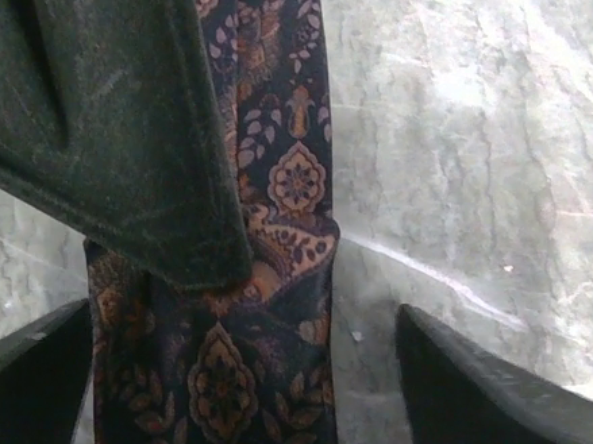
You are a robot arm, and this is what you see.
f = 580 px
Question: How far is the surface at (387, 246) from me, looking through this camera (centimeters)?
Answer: 15.9

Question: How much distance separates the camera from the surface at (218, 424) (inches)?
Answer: 4.3

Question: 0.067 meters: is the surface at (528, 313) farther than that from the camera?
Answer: yes

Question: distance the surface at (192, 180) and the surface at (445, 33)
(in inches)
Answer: 4.4

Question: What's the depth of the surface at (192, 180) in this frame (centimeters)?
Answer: 8.9

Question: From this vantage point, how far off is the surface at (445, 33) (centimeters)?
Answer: 17.2

